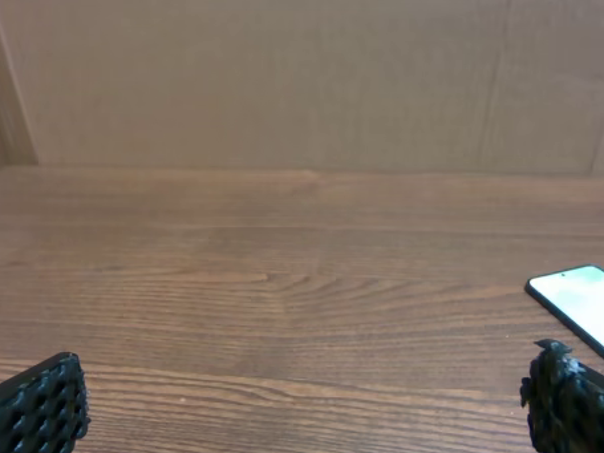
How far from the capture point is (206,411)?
0.927 ft

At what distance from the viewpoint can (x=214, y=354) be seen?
32.4 cm

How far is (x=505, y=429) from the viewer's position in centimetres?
26.6

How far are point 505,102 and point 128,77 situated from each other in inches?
19.91

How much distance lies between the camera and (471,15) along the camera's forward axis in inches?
20.16

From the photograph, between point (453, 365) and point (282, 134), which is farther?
point (282, 134)

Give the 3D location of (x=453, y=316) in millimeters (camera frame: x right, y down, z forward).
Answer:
(123, 73, 352)

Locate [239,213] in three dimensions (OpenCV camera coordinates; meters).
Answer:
(-0.075, -0.016, 0.516)

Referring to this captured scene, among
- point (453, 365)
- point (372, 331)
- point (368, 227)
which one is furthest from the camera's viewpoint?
point (368, 227)

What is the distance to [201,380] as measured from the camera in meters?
0.304

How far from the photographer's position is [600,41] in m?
0.511

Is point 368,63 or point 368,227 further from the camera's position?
point 368,63

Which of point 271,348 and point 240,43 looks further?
point 240,43

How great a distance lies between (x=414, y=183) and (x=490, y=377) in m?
0.316

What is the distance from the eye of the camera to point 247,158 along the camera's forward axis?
62.8cm

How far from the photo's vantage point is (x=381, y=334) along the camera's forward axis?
0.338 metres

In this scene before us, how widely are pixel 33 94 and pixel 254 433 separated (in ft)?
1.968

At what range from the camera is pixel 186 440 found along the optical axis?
26.4 cm

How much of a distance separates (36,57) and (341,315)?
1.848ft

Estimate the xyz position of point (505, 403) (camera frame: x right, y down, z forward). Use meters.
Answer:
(0.132, 0.115, 0.281)

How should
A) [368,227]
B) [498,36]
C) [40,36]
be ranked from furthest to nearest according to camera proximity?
1. [40,36]
2. [498,36]
3. [368,227]

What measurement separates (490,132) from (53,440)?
0.598 metres

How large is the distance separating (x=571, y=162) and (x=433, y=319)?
1.242 ft
